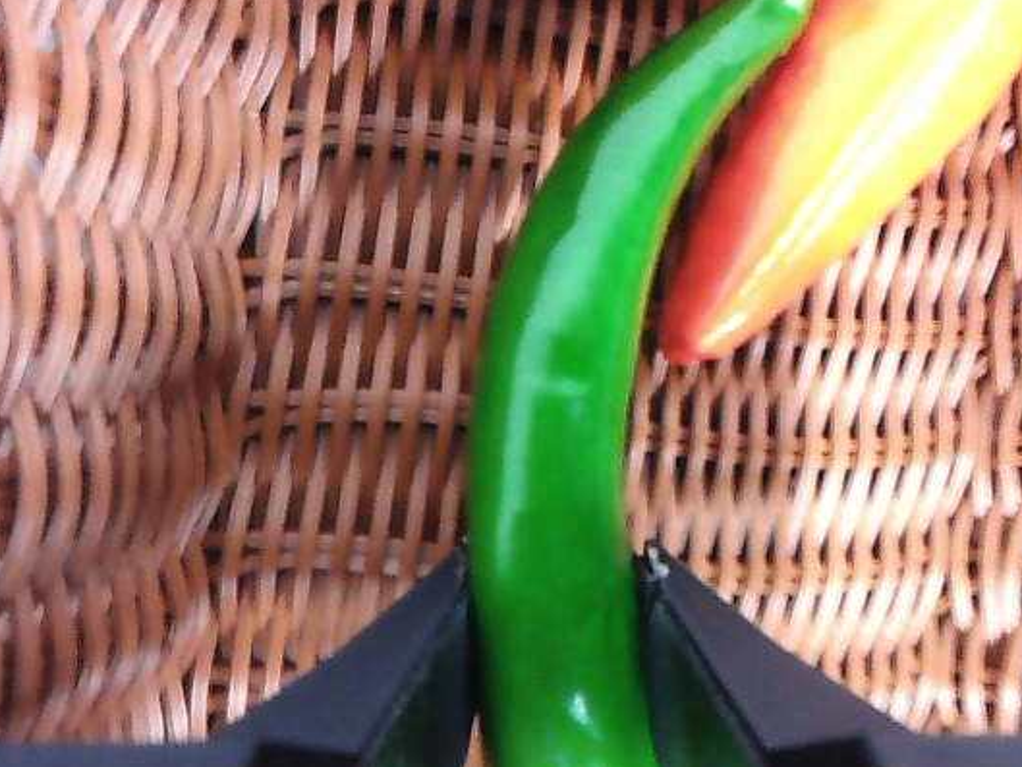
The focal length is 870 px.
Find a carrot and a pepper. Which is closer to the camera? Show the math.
Carrot: pixel (874, 103), depth ≈ 12.6 cm
Pepper: pixel (559, 511), depth ≈ 10.2 cm
Depths: 10.2 < 12.6
Answer: pepper
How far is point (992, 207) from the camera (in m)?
0.166
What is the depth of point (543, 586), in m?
0.101
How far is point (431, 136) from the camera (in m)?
0.147
